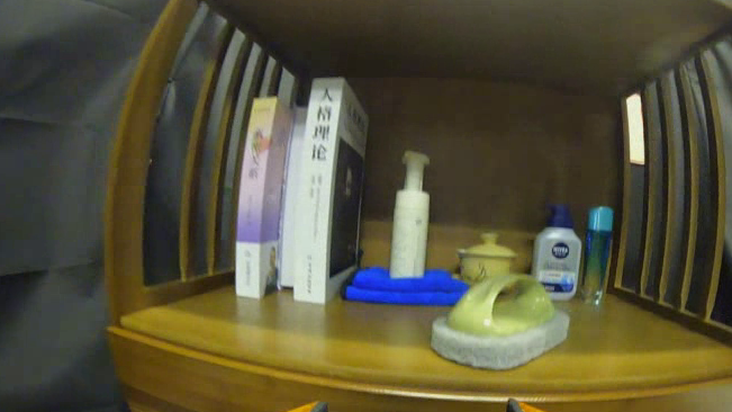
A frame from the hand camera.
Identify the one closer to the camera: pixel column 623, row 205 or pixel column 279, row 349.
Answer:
Pixel column 279, row 349.
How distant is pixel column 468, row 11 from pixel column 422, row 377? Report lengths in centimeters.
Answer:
Approx. 40.4 cm.
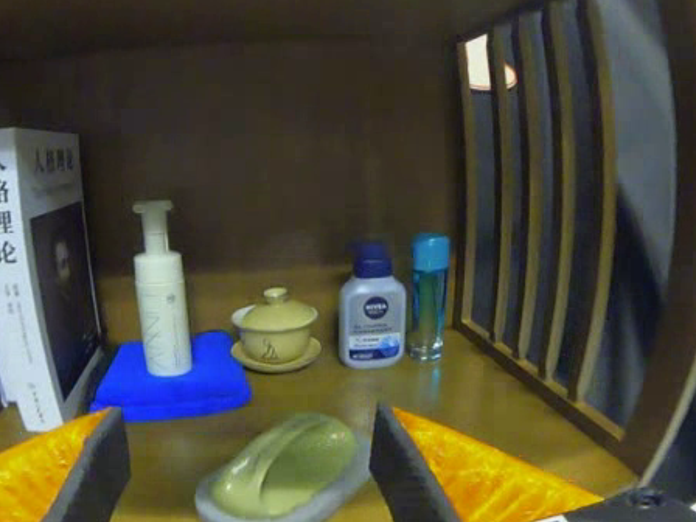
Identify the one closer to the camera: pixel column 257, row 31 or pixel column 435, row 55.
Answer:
Pixel column 257, row 31.
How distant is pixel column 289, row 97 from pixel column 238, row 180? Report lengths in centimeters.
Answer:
Approx. 11.4 cm.
